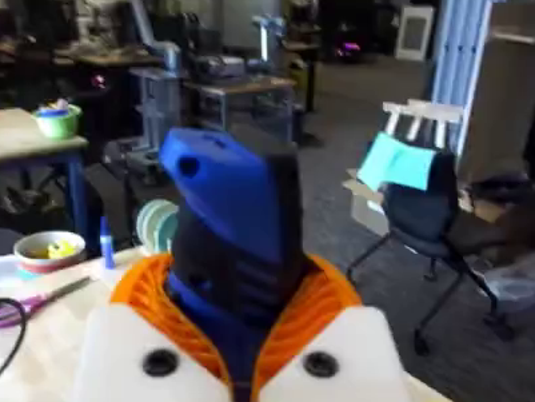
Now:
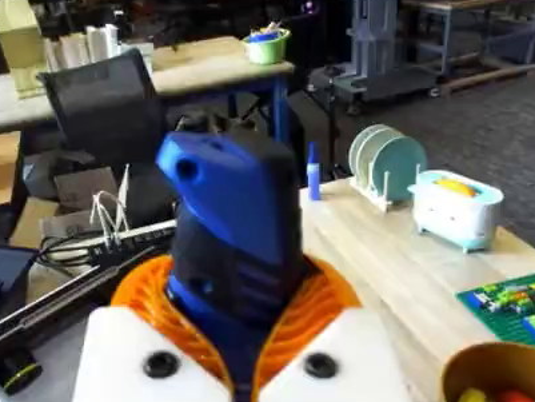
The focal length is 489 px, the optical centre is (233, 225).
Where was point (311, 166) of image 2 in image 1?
[104, 238]
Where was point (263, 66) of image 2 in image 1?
[56, 140]
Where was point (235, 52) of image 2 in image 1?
[25, 125]
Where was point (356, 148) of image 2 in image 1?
[143, 220]
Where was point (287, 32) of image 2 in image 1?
[78, 109]
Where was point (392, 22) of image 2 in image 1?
[177, 101]
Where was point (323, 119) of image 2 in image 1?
[120, 190]
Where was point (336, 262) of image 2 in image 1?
hidden
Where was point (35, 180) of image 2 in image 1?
out of view
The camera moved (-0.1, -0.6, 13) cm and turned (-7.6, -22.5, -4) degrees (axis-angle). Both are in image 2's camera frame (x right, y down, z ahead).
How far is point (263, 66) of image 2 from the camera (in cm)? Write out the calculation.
Match in image 1: (56, 140)
Lens distortion: small
Corrected for the turn = (56, 140) rotated by (7.6, 22.5, 4) degrees = (261, 72)
Disparity in y = 72 - 66 = 6 px, too small to triangulate
Depth ~ 221.3 cm
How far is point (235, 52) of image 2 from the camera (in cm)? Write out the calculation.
Match in image 1: (25, 125)
Lens distortion: small
Corrected for the turn = (25, 125) rotated by (7.6, 22.5, 4) degrees = (234, 58)
Disparity in y = 58 - 52 = 6 px, too small to triangulate
Depth ~ 249.2 cm
